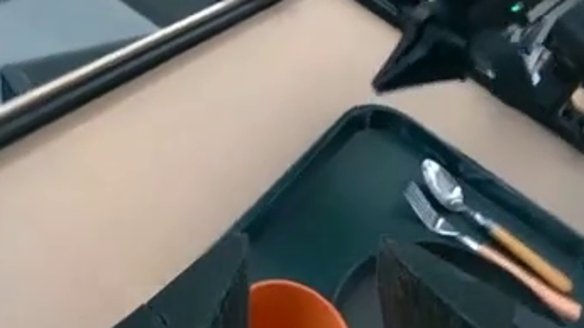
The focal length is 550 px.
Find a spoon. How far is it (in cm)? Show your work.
Location: (442, 185)
Endpoints: (422, 169), (562, 291)
Apparent span = sqrt((562 - 422)**2 + (291 - 169)**2) = 186 px
Real span ~ 19.9 cm
Distance from the camera = focal length * real span / apparent span = 550 * 19.9 / 186 = 58.8 cm
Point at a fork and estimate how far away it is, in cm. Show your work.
Location: (559, 301)
Endpoints: (405, 193), (577, 320)
Apparent span = sqrt((577 - 405)**2 + (320 - 193)**2) = 214 px
Real span ~ 21.4 cm
Distance from the camera = focal length * real span / apparent span = 550 * 21.4 / 214 = 55.0 cm
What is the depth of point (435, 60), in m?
0.488
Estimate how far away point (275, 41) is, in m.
0.741
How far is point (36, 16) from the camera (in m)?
1.815
